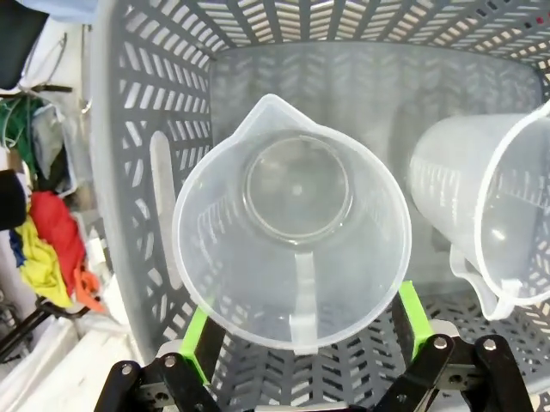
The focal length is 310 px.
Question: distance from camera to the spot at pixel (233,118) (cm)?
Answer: 21.4 centimetres

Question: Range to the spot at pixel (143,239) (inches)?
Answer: 5.1 inches

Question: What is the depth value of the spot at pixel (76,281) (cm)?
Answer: 105.9 centimetres

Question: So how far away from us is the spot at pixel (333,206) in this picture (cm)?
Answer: 22.4 centimetres

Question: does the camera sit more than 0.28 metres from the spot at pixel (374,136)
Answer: nope

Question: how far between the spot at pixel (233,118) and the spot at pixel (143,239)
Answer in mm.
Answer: 118 millimetres

